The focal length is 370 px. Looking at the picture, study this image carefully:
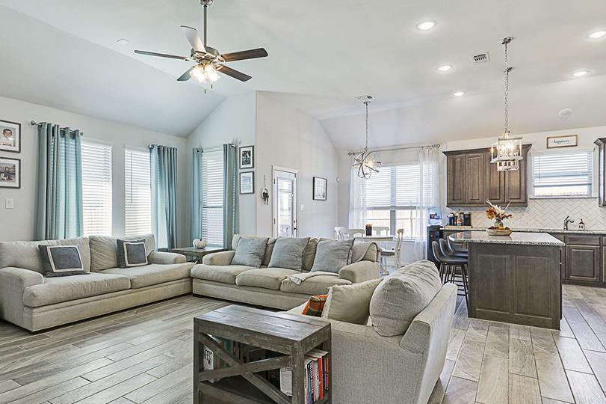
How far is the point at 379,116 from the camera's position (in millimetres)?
7998

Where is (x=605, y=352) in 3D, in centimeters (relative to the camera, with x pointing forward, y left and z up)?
(345, -269, -135)

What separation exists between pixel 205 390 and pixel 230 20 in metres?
3.47

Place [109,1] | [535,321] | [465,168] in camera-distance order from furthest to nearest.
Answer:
[465,168] → [535,321] → [109,1]

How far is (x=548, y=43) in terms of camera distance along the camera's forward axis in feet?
14.9

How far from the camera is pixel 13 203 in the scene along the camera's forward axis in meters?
4.67

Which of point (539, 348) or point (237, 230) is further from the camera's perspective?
point (237, 230)

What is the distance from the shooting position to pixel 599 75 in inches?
234

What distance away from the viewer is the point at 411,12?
374 cm

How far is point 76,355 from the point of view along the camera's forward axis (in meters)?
3.13

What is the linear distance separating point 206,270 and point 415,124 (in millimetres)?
5287

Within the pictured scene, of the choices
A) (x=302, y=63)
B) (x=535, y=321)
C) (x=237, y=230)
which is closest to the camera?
(x=535, y=321)

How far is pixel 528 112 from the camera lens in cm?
702

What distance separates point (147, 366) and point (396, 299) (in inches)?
86.7

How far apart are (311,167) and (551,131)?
465 cm

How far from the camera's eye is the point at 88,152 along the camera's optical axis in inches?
222

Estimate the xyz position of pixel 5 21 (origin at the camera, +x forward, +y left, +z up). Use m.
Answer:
(3.81, 3.19, 1.93)

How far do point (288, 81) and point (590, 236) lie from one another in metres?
5.67

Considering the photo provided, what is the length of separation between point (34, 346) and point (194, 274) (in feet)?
7.61

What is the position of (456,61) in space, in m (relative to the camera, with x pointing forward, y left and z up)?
(5.08, -2.03, 1.86)

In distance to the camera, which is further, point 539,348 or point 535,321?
point 535,321

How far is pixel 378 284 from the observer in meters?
2.38
